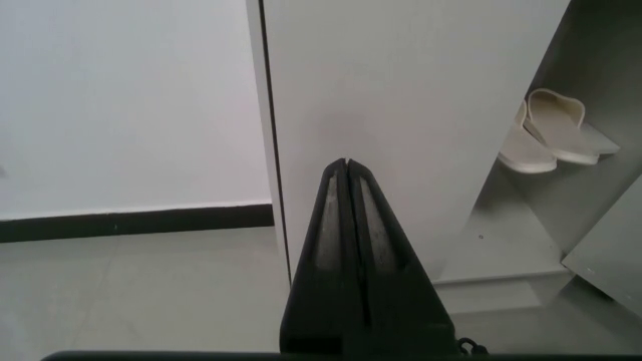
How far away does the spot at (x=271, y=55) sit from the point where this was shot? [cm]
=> 25.3
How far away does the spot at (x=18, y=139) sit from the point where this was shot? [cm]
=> 59.5
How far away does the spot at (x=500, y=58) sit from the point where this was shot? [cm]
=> 28.1
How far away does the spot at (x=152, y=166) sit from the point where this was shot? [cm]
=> 66.0
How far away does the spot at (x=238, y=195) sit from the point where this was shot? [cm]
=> 72.9
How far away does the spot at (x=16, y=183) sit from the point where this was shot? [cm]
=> 65.7
